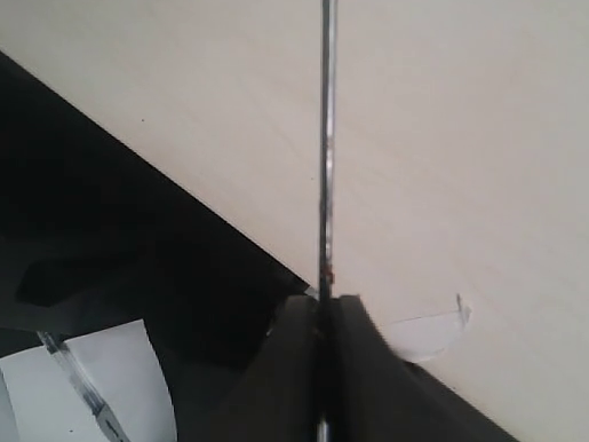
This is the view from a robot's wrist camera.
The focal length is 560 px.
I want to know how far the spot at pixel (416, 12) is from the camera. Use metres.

Approximately 0.212 metres.

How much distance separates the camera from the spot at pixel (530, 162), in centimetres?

21.7 centimetres from the camera.

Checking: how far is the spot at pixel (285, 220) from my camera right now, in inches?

Somewhere near 10.4 inches.

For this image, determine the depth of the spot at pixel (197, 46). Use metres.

Maybe 0.249 metres.

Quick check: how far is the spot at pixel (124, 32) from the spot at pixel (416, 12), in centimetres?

Best guess: 13.4 centimetres.

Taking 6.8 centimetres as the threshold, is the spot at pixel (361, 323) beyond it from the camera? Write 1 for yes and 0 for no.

1

